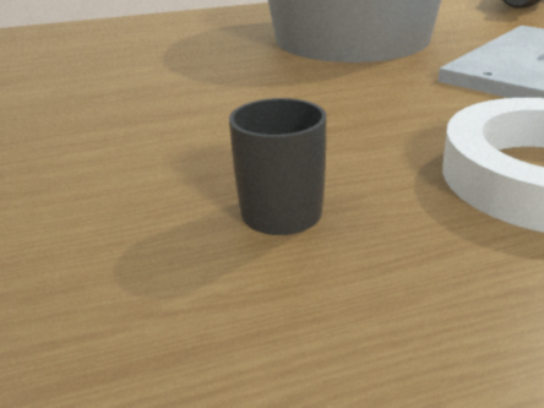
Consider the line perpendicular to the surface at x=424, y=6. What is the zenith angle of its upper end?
80 deg

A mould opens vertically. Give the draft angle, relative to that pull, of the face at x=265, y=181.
1 deg

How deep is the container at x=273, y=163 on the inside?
0.049 metres

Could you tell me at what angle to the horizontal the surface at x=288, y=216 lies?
86 deg

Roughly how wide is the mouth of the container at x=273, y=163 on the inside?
0.041 metres

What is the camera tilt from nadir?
58 deg

